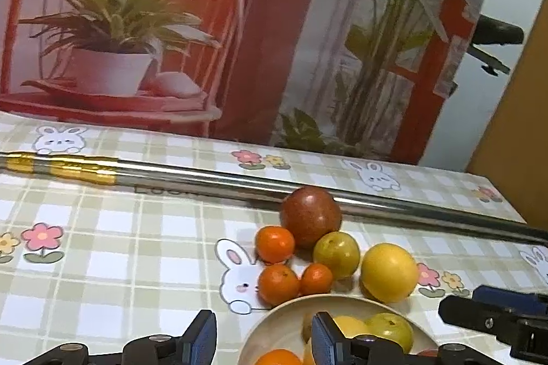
> Listing the dark red fruit at (311, 210) and the gold-banded handle by position from left to right, someone accidentally reversed the order. Which ended up first, the dark red fruit at (311, 210) or the gold-banded handle?
the dark red fruit
> If the gold-banded handle were nudged slightly to the right from the camera's view, would the gold-banded handle and the dark red fruit at (311, 210) end up further apart or closer together?
closer together
> If the photo were flipped upside down, which of the green plum or the gold-banded handle would end up nearer the top edge?
the green plum
